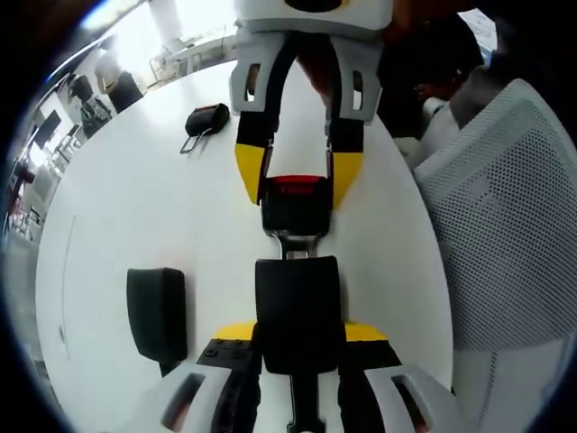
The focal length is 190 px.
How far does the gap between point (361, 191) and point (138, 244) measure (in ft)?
0.74

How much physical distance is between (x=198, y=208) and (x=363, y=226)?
146mm

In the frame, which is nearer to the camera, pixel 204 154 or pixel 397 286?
pixel 397 286

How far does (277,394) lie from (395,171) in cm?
22.3

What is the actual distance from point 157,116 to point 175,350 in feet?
1.26

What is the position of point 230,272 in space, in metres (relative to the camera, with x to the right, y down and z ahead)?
(-0.051, 0.033, 0.137)

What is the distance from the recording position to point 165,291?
0.345 feet

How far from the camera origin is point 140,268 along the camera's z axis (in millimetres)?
138

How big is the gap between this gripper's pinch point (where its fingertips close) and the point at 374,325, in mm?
54

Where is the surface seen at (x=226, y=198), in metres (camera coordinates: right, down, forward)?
(-0.063, -0.029, 0.162)

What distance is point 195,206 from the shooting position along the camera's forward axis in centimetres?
16.0

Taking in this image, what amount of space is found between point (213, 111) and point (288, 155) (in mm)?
118

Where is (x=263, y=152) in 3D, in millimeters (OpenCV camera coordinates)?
(-22, -50, 116)

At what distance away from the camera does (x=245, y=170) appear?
123 mm

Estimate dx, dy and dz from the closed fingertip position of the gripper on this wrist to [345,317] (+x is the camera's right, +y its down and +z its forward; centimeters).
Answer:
(3.1, 0.4, 0.7)

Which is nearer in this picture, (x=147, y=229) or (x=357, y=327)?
(x=357, y=327)

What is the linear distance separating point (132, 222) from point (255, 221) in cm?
15.4

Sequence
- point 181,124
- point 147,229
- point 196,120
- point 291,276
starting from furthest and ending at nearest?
point 181,124 > point 196,120 > point 147,229 > point 291,276

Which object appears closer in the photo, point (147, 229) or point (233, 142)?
point (147, 229)

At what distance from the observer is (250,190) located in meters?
0.14

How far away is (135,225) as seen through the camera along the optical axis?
0.509 ft

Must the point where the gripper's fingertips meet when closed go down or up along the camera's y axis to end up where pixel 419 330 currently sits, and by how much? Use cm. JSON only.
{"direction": "down", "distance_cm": 2.2}

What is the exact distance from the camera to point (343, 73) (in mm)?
86

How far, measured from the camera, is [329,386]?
10.2 cm

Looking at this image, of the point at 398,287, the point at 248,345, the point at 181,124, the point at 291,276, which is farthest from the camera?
the point at 181,124

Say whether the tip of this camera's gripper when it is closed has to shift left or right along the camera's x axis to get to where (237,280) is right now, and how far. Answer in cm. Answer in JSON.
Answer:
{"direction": "left", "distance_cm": 4.8}

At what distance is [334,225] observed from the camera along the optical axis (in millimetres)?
149
